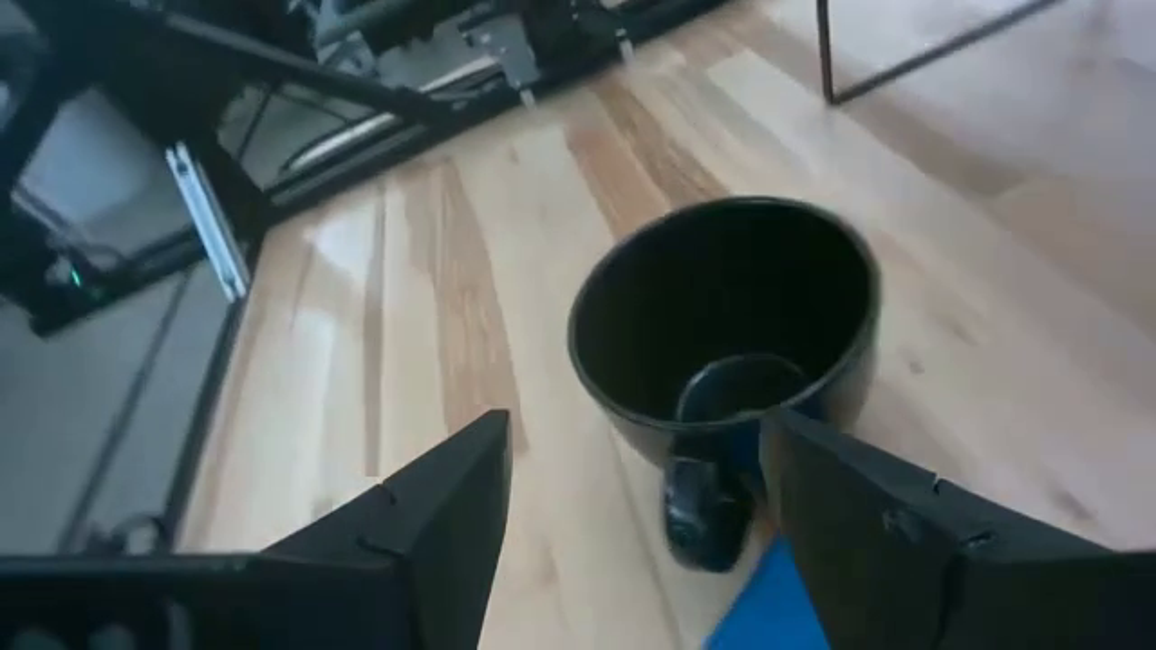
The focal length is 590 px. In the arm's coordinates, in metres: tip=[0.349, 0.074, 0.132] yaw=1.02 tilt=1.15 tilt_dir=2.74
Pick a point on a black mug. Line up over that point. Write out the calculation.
Black mug: pixel (725, 315)
Where the gripper would land: (736, 638)
Gap right in the picture ~ 0.022 m
Gap up in the picture ~ 0.127 m
Picture right, in the arm's axes = (cos(yaw), sin(yaw)) = (cos(1.02), sin(1.02)) = (0.523, 0.852)
Picture up, in the arm's axes = (-sin(yaw), cos(yaw)) = (-0.852, 0.523)
Move = gap right * picture right + gap up * picture up = 0.022 * (0.523, 0.852) + 0.127 * (-0.852, 0.523) = (-0.097, 0.085) m
Goal = tip + move = (0.349, 0.074) + (-0.097, 0.085) = (0.252, 0.159) m
Distance to move = sqrt((-0.097)**2 + 0.085**2) = 0.129 m
Lined up before moving (within 0.02 m)? 0.129 >= 0.02, so no
